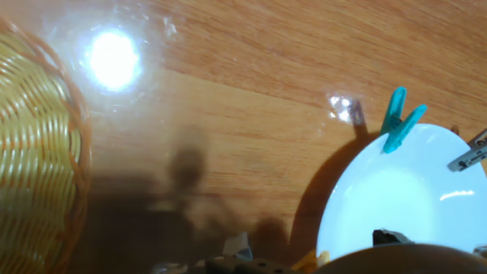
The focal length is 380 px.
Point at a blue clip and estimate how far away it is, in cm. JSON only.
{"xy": [395, 126], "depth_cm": 29.9}
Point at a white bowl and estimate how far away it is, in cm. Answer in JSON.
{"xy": [399, 193], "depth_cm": 35.5}
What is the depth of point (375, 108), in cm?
34.2
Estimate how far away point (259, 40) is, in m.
0.291
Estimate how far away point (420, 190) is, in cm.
36.4
